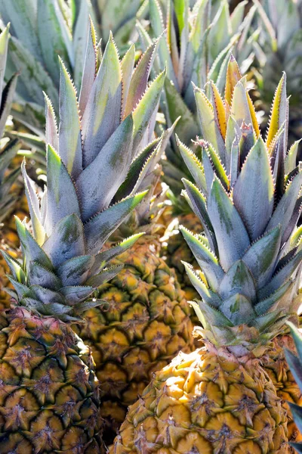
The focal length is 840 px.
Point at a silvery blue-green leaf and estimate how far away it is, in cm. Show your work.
Location: (103, 105)
Edge pixels: (84, 167), (112, 37)
Size in pixels = sqrt((112 - 84)^2 + (167 - 37)^2) = 133 px
Actual size ≈ 10.0 cm
Distance from the camera = focal length * actual size / size in pixels = 840 * 10.0 / 133 = 63.2 cm
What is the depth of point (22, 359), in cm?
65.2
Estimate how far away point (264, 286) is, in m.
0.630
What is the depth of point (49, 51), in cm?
87.3
